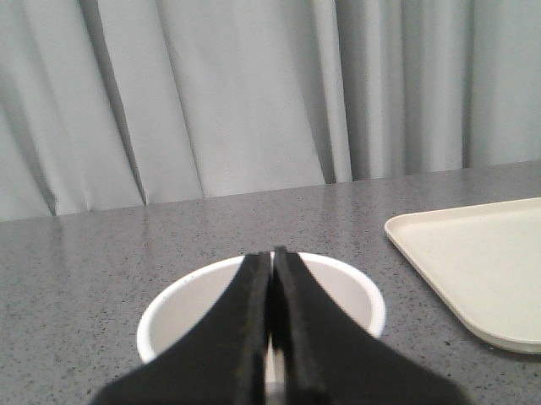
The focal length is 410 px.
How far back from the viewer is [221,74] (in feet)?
1.992

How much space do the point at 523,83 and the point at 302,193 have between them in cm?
36.8

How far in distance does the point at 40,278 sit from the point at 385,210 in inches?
15.21

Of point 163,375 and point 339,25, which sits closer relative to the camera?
point 163,375

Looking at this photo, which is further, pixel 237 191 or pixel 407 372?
pixel 237 191

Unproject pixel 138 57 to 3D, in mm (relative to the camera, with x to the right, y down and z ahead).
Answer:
(-180, -171, 564)

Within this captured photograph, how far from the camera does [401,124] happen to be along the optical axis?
0.668m

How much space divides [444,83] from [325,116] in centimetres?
18.0

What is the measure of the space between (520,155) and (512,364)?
509mm

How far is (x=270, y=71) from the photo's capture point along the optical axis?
59.5 cm

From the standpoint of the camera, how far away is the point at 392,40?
62.0 centimetres

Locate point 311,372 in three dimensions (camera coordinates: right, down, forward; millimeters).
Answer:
(6, 28, 62)

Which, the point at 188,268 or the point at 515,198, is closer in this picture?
the point at 188,268

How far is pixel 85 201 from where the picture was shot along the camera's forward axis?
2.088ft

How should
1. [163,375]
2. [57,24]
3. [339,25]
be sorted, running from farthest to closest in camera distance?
[339,25], [57,24], [163,375]

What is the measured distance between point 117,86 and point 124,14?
0.307ft

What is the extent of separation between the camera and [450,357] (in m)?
0.248

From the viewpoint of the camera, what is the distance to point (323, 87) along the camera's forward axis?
62.1 centimetres

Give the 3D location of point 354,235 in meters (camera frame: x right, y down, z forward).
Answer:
(0.088, 0.055, 0.438)

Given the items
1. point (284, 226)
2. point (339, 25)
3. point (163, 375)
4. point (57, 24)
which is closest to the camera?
point (163, 375)

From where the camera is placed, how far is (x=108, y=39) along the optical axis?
0.554m

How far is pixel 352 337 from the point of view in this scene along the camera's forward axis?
2.87 inches

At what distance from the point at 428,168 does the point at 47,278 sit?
0.545 metres
